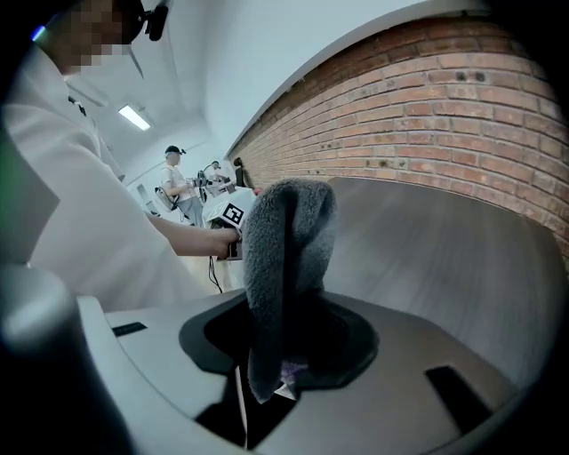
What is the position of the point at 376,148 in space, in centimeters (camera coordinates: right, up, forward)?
(47.4, 36.6, 55.1)

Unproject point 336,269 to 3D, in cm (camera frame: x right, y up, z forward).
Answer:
(13.4, -11.9, 31.0)

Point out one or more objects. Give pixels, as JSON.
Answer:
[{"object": "cloth", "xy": [285, 239]}]

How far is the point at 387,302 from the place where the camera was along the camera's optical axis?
0.638 feet

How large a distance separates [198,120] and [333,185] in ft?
14.543

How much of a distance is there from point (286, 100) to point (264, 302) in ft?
4.153

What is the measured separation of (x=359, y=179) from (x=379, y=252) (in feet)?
1.861

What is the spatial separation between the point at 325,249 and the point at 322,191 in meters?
0.037

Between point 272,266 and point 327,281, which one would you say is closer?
point 272,266

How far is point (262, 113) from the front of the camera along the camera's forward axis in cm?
115.5

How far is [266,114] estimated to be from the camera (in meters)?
1.159

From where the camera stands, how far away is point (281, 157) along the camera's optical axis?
134.9cm

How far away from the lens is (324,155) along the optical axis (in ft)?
2.839

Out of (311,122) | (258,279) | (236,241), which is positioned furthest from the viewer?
(311,122)

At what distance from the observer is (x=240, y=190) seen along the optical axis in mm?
1651

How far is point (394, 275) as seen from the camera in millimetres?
230

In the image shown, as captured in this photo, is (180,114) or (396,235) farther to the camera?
(180,114)

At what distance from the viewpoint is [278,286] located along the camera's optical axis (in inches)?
2.81
